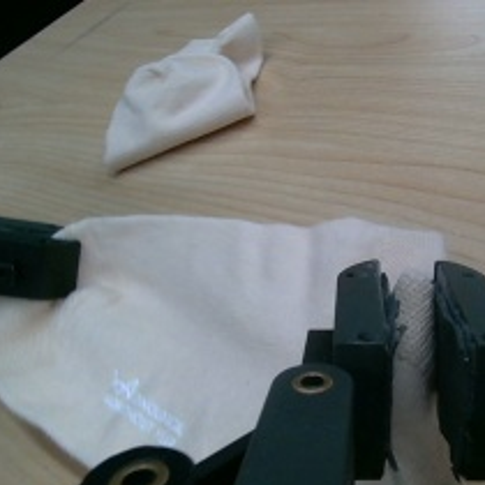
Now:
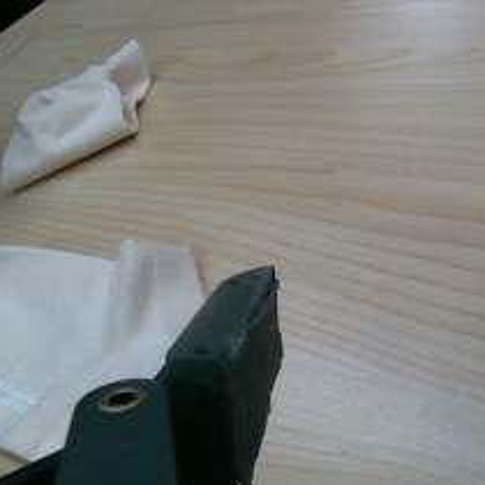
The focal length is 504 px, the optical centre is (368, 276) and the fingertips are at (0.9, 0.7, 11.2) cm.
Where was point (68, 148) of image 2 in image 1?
[181, 128]
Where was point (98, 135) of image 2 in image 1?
[214, 114]
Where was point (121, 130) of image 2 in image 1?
[241, 111]
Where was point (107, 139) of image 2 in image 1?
[224, 120]
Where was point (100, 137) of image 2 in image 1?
[217, 117]
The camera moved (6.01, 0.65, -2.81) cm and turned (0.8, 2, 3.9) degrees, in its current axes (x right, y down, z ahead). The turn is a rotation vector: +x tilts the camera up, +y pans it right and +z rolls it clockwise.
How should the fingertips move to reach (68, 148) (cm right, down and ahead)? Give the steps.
Match in image 1: (181, 128)
Lens distortion: small
With the camera's turn undone = (181, 128) rotated by (-0.8, -2, -3.9) degrees = (152, 147)
Parallax in x = 152 − 68 = 84 px
Pixels from centre = 152 − 368 = -216 px
Depth = (focal length × move right − pixels from centre × move ahead) / parallax = (504 × 6.01 − (-216) × (-2.81)) / 84 = (3029.04 − 606.96) / 84 = 2422.08 / 84 = 28.8 cm
Right of the camera ≈ -17.3 cm
Down from the camera ≈ -7.4 cm
Offset = (right, down, depth) − fingertips = (-17.3, -7.4, 28.8) − (0.9, 0.7, 11.2) = (-18.2, -8.1, 17.6) cm
Between the fingers? no
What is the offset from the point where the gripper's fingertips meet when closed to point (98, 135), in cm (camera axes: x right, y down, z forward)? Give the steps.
Match in image 1: (214, 114)
Lens distortion: small
With the camera's turn undone = (214, 114) rotated by (-0.8, -2, -3.9) degrees = (185, 131)
Parallax in x = 185 − 98 = 87 px
Pixels from centre = 185 − 368 = -183 px
Depth = (focal length × move right − pixels from centre × move ahead) / parallax = (504 × 6.01 − (-183) × (-2.81)) / 87 = (3029.04 − 514.23) / 87 = 2514.81 / 87 = 28.9 cm
Right of the camera ≈ -15.6 cm
Down from the camera ≈ -8.2 cm
Offset = (right, down, depth) − fingertips = (-15.6, -8.2, 28.9) − (0.9, 0.7, 11.2) = (-16.5, -8.9, 17.7) cm
Between the fingers? no
